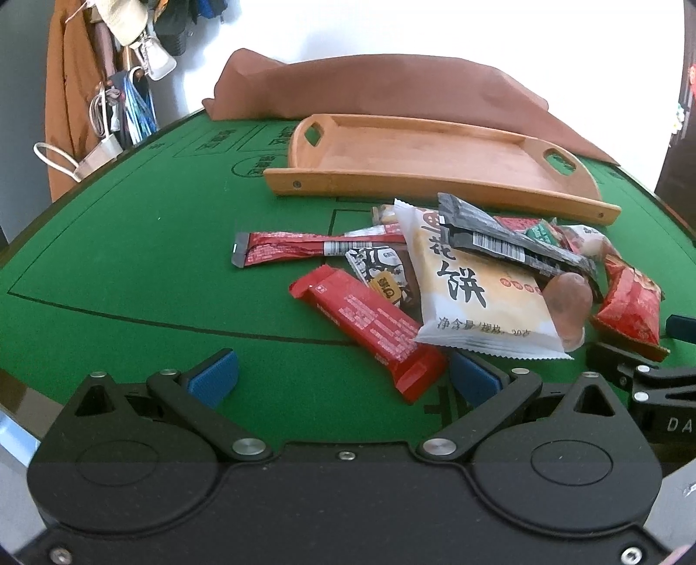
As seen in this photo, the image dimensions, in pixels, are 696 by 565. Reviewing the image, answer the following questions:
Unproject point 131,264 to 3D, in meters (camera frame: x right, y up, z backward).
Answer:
(-0.176, 0.009, -0.224)

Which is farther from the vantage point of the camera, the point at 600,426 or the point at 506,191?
the point at 506,191

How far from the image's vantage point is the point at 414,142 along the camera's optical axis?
1.358 ft

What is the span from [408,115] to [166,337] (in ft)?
1.71

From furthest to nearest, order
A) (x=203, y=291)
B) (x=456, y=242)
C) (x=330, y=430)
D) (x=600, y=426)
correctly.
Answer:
(x=203, y=291)
(x=456, y=242)
(x=330, y=430)
(x=600, y=426)

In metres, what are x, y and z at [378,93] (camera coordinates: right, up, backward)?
(0.059, 0.336, -0.532)

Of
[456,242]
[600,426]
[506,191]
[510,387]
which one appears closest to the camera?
[600,426]

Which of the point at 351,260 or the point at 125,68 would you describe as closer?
the point at 351,260

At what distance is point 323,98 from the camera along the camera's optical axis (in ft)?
1.76

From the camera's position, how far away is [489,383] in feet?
0.33

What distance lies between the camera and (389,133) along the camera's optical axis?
0.45 m

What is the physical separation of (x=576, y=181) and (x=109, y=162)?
2.325ft

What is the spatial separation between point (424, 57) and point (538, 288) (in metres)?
0.60

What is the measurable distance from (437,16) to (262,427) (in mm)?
1125

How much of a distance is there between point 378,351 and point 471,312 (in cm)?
4.8

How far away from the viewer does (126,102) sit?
0.67 metres

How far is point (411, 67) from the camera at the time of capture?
53.9 cm

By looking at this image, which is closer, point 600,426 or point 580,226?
point 600,426

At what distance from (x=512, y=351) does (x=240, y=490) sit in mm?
135

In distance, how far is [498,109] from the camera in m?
0.53

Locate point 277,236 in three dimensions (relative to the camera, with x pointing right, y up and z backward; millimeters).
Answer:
(-48, 27, -224)

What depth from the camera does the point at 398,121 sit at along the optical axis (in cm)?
46.3

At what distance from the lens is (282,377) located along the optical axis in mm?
153
